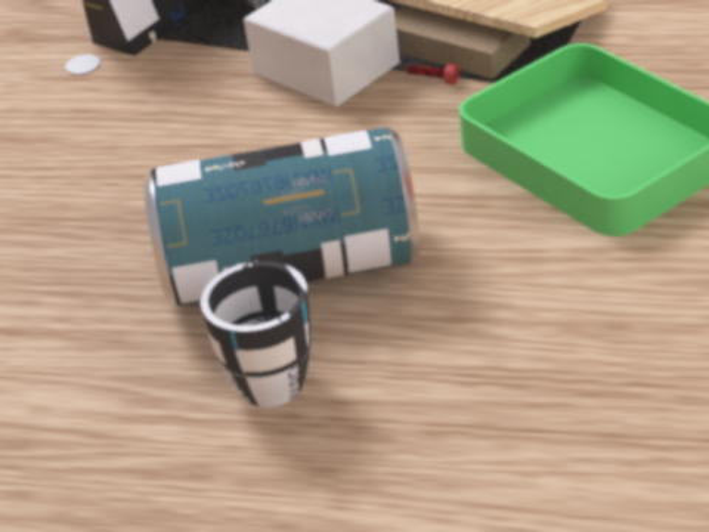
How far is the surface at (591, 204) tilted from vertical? 0 deg
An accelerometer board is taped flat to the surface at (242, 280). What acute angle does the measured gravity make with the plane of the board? 1 deg
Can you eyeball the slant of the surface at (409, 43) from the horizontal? 90 deg
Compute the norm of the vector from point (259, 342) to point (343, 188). 0.094 metres
